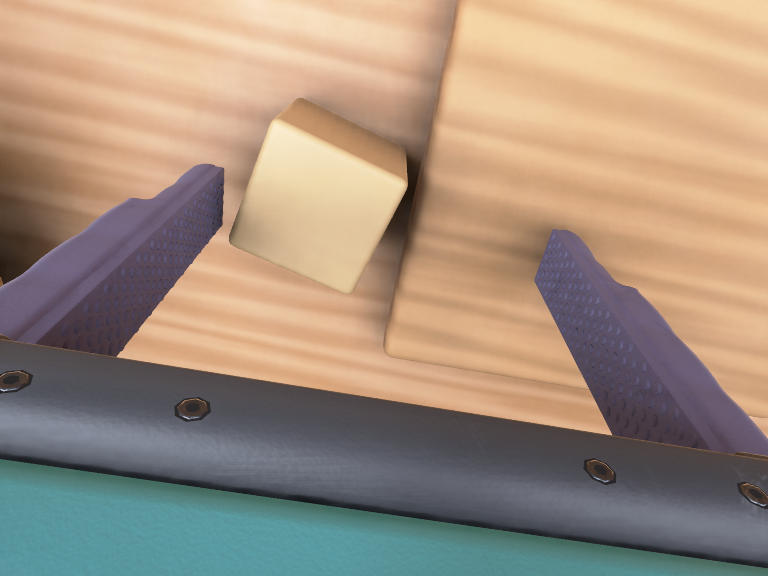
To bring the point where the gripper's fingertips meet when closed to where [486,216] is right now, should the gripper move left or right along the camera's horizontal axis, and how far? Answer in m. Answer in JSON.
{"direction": "right", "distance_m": 0.041}

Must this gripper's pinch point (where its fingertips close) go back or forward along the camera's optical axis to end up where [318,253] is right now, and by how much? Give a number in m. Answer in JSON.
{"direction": "back", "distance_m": 0.019}

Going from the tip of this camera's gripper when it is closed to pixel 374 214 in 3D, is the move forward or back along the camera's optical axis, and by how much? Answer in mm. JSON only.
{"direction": "back", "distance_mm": 27}

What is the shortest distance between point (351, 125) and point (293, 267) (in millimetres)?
63

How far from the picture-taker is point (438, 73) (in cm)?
20.5

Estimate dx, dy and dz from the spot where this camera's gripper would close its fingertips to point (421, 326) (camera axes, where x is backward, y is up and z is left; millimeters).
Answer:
(-30, -42, -16)

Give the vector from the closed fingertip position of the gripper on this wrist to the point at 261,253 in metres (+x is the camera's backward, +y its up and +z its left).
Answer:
(0.018, -0.012, 0.046)

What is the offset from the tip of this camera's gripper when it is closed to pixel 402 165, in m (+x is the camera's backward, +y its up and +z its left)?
(0.016, 0.020, -0.006)

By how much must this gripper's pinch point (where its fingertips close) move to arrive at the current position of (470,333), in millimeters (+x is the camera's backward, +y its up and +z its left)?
(-31, -45, -39)

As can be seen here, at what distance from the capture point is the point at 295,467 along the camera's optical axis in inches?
2.59

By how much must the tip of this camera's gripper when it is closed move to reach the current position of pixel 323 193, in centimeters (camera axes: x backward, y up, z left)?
(3.0, 0.8, 2.2)

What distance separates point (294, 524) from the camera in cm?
5.8

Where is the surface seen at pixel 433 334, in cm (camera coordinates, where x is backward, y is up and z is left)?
(-23.9, -2.1, -2.3)

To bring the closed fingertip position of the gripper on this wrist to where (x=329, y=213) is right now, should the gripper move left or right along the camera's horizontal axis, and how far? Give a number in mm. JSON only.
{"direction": "left", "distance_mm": 20}

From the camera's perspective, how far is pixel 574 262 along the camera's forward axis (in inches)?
7.08

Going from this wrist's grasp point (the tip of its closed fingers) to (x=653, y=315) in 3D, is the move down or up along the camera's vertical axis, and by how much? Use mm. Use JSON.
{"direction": "down", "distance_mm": 32}

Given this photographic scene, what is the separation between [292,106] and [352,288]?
7.0 centimetres

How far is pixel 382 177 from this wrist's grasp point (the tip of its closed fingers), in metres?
0.035

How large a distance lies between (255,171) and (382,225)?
0.153 ft

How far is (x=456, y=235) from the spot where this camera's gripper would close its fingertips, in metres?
0.030
